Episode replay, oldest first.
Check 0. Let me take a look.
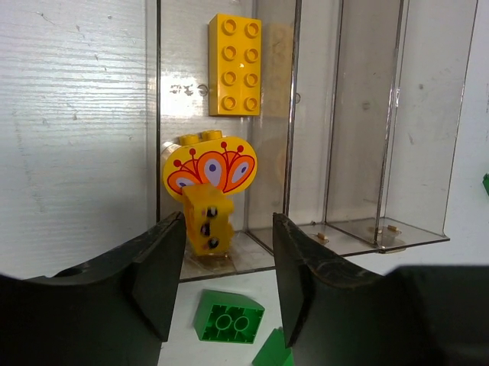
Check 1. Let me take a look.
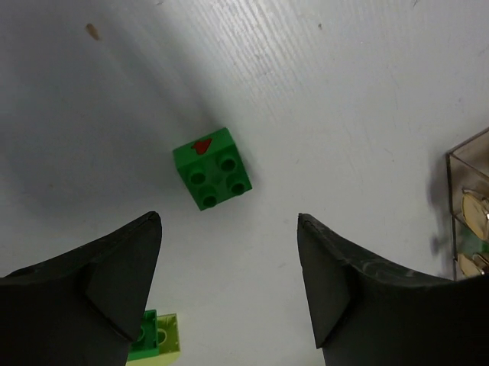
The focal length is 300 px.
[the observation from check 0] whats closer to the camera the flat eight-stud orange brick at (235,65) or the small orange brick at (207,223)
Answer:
the small orange brick
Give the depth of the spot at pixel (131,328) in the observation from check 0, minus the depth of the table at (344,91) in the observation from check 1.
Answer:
-89mm
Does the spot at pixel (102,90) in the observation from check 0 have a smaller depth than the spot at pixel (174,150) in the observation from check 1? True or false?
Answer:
false
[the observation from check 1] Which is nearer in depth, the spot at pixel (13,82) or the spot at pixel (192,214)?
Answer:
the spot at pixel (13,82)
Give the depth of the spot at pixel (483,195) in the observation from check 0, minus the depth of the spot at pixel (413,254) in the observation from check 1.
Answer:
79mm
